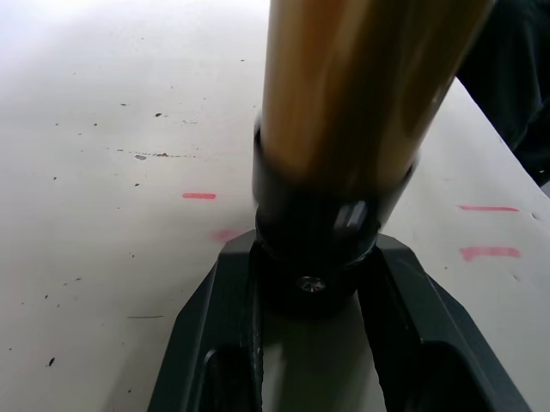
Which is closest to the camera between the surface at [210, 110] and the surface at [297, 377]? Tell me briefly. The surface at [297, 377], I think.
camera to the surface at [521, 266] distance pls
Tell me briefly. The camera is 11.0 centimetres from the surface at [521, 266].
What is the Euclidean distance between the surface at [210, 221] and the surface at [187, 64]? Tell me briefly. Somewhere around 11.3 centimetres.
